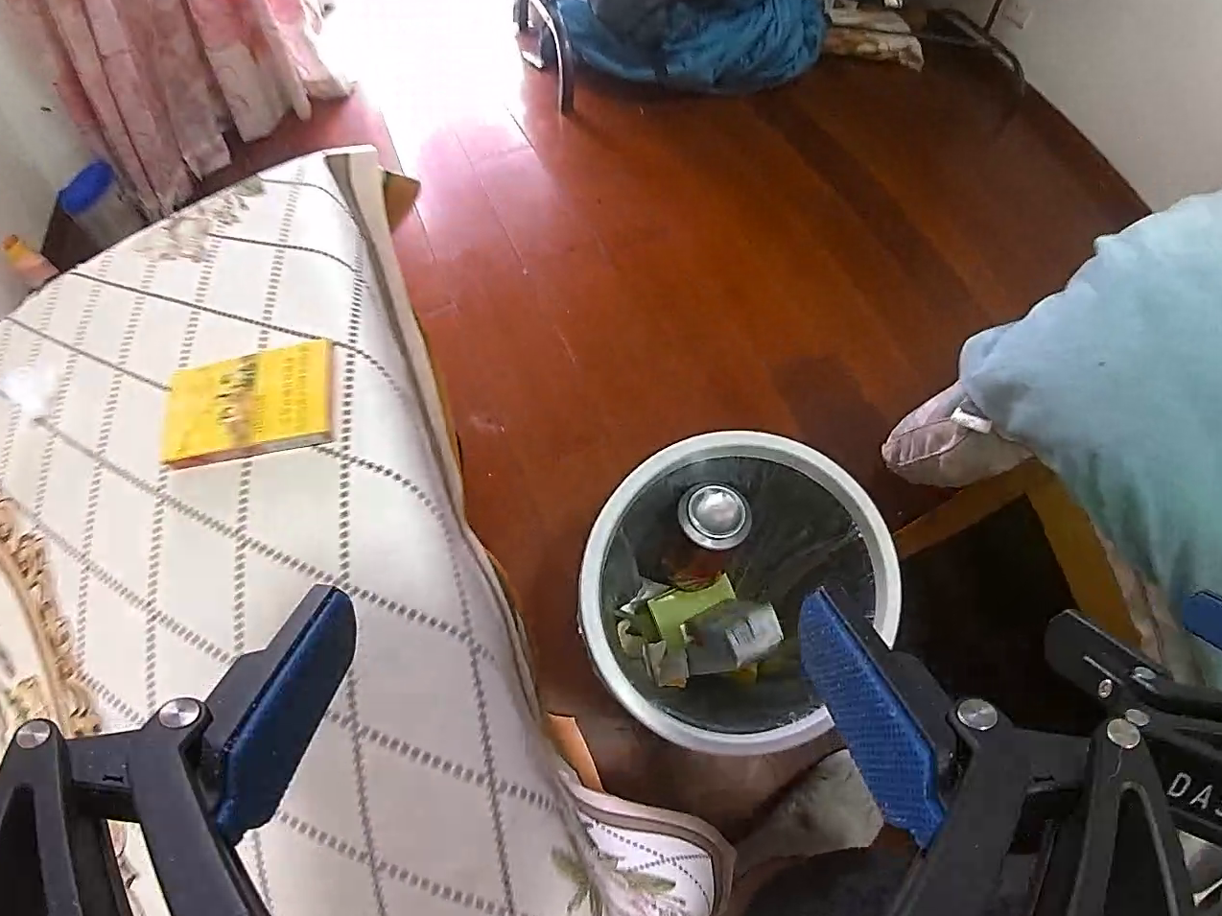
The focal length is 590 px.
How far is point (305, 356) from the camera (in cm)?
27.5
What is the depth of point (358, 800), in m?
0.197
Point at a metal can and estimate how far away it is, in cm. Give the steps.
Pixel: (716, 512)
Opposite edges: (674, 528), (737, 547)
Size in the image = √((737 − 674)² + (547 − 528)²) = 66 px
Real size ≈ 5.3 cm
Depth = focal length × real size / size in the image = 590 × 5.3 / 66 = 47.4 cm
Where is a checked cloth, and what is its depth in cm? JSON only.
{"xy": [186, 522], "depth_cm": 24.7}
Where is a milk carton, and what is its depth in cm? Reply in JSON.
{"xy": [747, 632], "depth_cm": 48.5}
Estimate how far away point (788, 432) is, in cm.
74.7
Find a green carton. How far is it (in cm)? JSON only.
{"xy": [690, 605], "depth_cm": 52.8}
